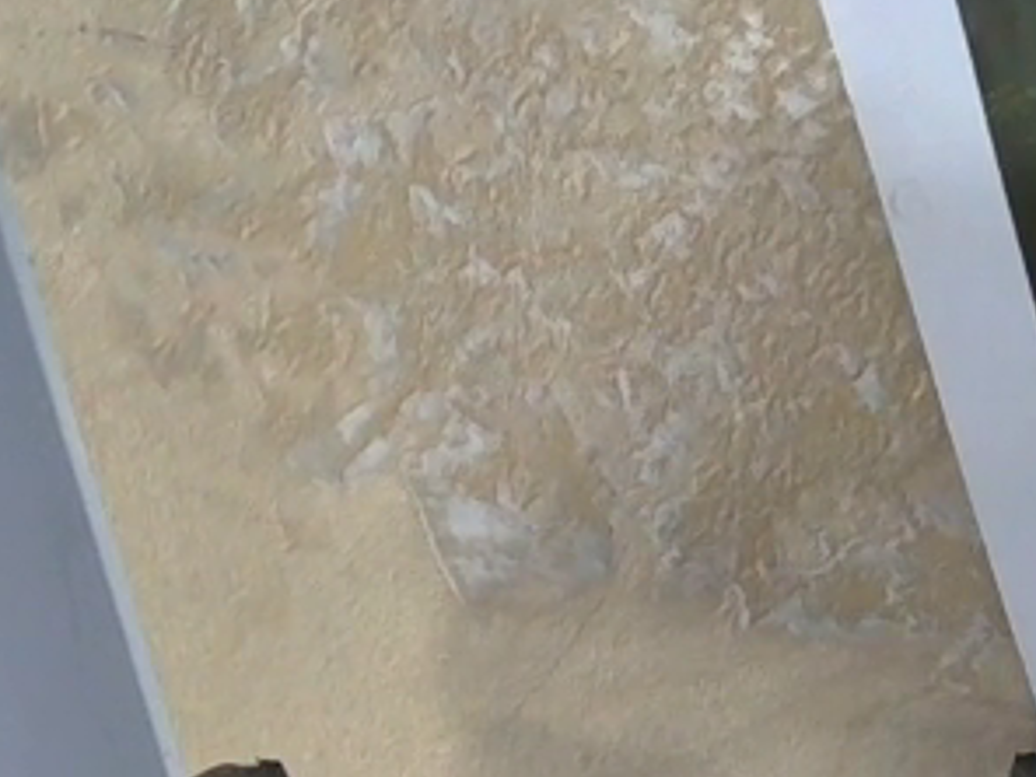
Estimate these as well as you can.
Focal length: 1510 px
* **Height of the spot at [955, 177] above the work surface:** 0 centimetres
